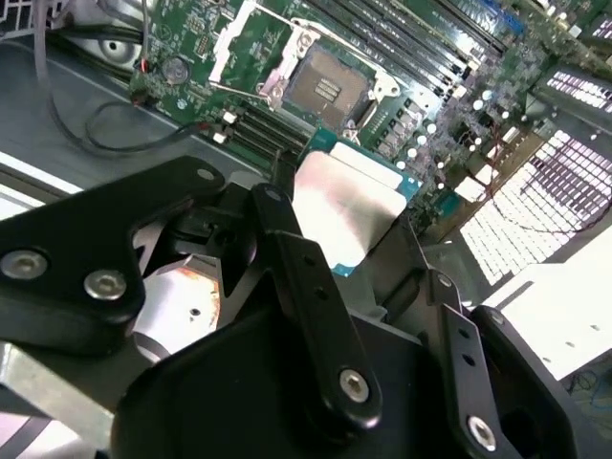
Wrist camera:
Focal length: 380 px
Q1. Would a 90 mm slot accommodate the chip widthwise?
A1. yes

